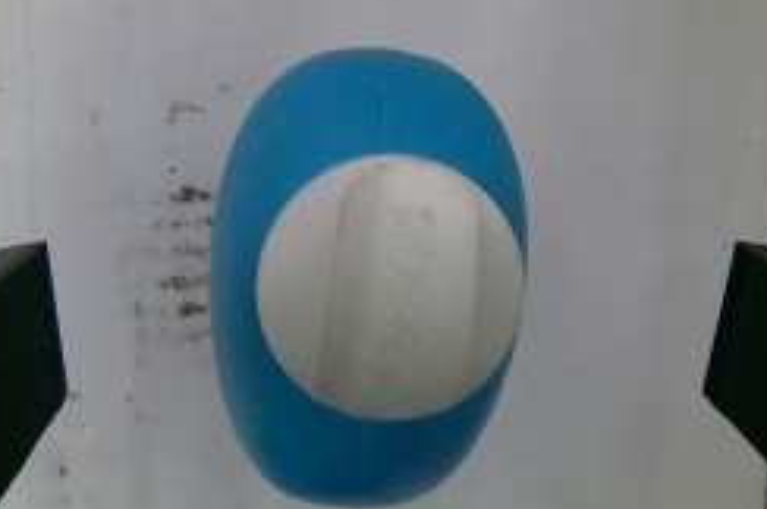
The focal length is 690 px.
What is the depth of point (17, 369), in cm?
8.7
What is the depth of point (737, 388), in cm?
9.5
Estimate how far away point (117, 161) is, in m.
0.27
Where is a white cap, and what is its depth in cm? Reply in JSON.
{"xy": [391, 262], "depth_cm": 7.4}
